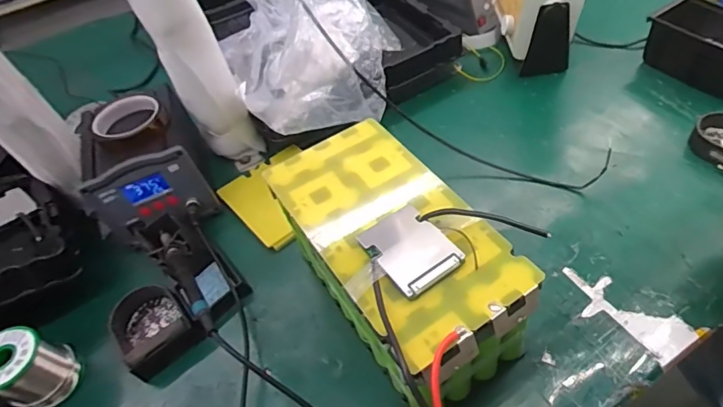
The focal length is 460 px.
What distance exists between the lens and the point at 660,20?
664 mm

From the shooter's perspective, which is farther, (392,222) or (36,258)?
(36,258)

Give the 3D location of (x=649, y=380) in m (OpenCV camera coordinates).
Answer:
(0.286, 0.175, 0.412)

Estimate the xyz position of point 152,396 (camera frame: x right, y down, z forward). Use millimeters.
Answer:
(-220, 209, 522)

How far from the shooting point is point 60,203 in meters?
0.64

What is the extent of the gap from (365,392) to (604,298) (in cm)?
28.2

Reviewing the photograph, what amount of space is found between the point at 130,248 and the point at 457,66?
1.859ft

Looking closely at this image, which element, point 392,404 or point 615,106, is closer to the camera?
point 392,404

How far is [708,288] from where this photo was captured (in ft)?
1.50

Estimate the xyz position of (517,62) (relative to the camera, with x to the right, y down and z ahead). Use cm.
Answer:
(25.9, -22.8, 74.5)

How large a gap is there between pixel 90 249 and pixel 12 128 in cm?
16.4

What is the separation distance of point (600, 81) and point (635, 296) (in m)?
0.40

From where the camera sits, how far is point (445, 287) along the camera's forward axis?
0.37 m

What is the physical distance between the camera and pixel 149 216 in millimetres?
630

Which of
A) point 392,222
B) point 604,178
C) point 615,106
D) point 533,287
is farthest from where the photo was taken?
point 615,106

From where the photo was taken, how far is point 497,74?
78.1 centimetres

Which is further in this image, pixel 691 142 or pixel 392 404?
pixel 691 142

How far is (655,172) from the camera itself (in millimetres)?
582

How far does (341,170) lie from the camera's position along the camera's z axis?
48.6 cm

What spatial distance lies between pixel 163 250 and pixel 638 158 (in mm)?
617

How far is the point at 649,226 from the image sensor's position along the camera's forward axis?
530 mm

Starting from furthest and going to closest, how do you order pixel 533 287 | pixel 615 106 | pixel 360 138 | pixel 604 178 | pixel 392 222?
pixel 615 106
pixel 604 178
pixel 360 138
pixel 392 222
pixel 533 287

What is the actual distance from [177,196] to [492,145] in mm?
438
